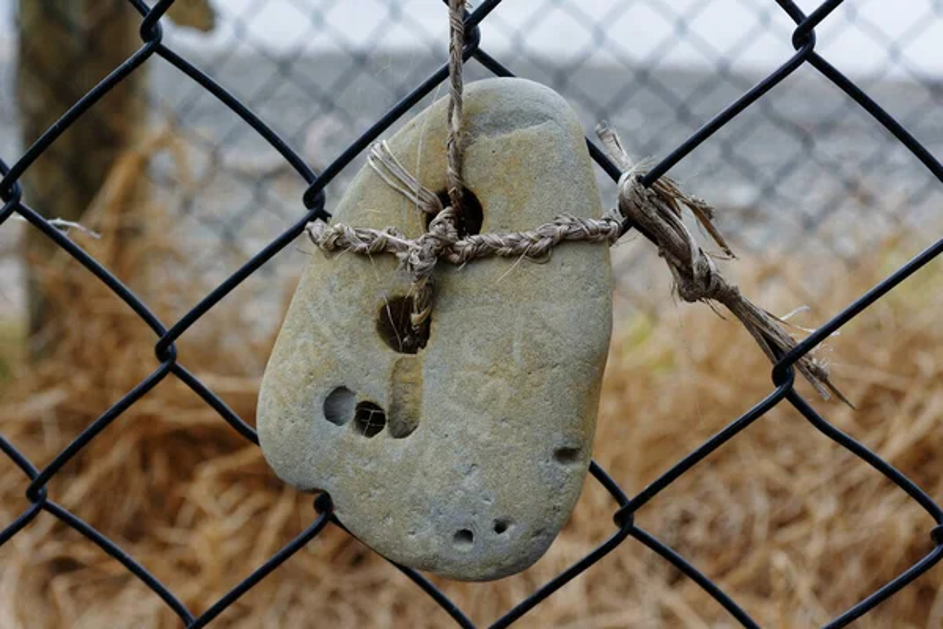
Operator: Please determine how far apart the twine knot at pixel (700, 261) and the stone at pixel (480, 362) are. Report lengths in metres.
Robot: 0.059 m.
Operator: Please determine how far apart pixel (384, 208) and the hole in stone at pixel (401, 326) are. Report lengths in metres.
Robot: 0.028 m.
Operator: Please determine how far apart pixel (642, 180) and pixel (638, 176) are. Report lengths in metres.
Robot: 0.001 m.
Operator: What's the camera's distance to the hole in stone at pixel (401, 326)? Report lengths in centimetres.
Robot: 34.1 cm.
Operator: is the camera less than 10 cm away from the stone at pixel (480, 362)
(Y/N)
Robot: N.
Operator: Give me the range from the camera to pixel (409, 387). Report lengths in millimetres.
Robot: 336 mm.
